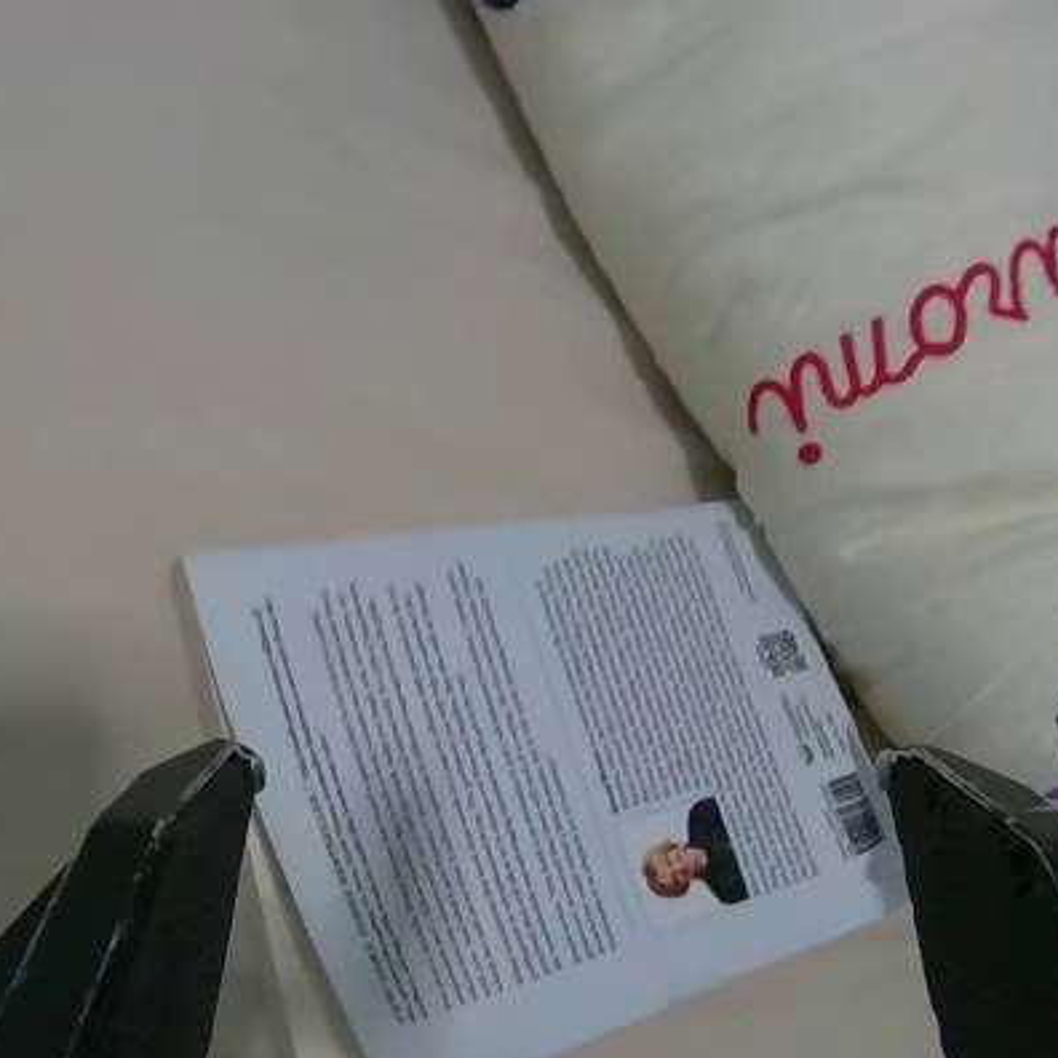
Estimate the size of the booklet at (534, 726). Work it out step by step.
True span ≈ 14.9 cm
Edge pixels: (452, 530), (655, 1012)
Apparent span = √((655 − 452)² + (1012 − 530)²) = 523 px
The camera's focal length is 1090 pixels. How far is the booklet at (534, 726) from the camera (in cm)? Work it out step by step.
Depth = focal length × true span ÷ apparent span = 1090 × 14.9 ÷ 523 = 31.1 cm
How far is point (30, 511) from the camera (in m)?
0.278
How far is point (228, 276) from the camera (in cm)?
32.0
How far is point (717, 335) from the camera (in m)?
0.341
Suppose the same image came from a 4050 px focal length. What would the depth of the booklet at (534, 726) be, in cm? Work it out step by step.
Depth = focal length × true span ÷ apparent span = 4050 × 14.9 ÷ 523 = 115.4 cm
